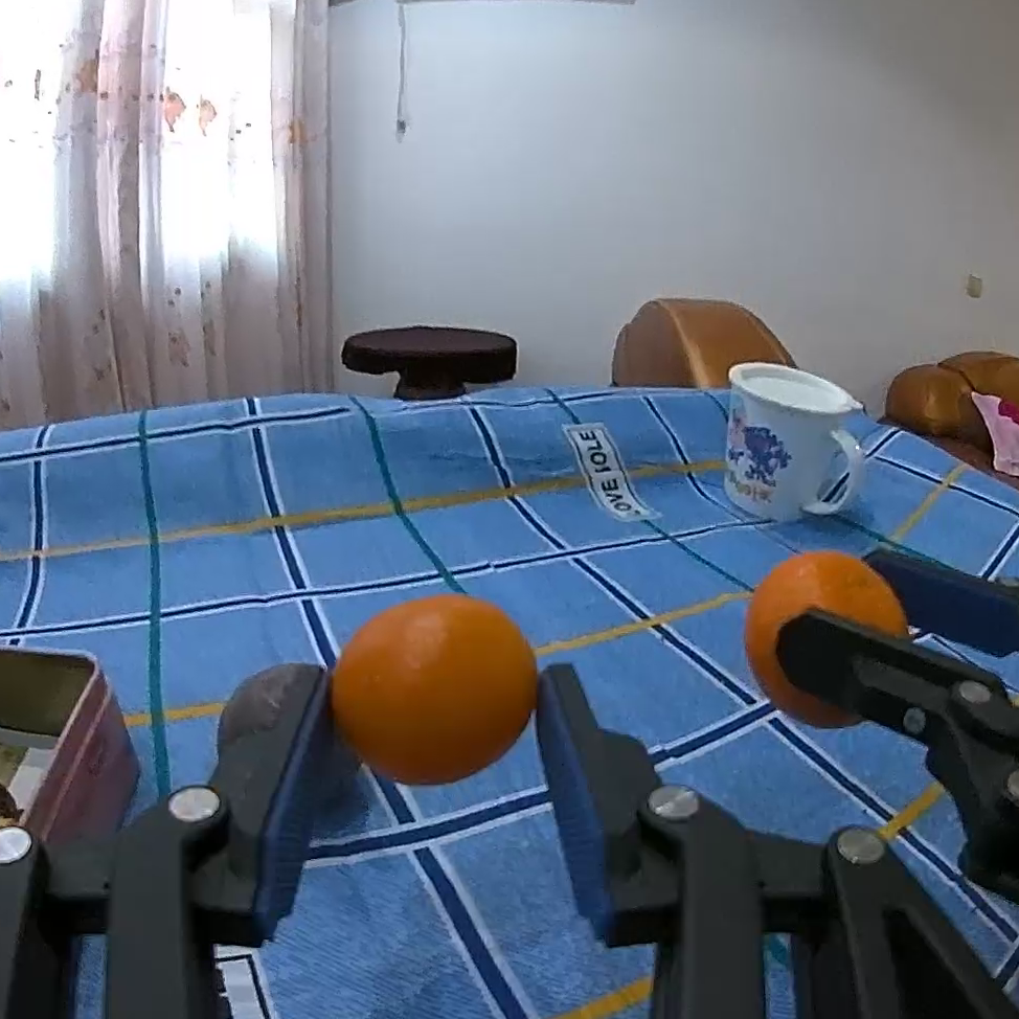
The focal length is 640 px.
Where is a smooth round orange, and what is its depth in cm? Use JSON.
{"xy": [432, 685], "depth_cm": 10.5}
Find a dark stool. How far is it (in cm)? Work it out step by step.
Location: (432, 360)
Edge pixels: (342, 362), (516, 362)
Size in the image = 516 - 342 = 174 px
True size: about 58.3 cm
Distance from the camera = focal length * true size / size in the image = 640 * 58.3 / 174 = 214.4 cm
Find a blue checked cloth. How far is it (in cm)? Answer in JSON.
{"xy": [432, 1012], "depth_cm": 13.2}
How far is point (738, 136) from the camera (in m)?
1.99
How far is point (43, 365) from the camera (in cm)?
118.2
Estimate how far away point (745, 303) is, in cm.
225.6
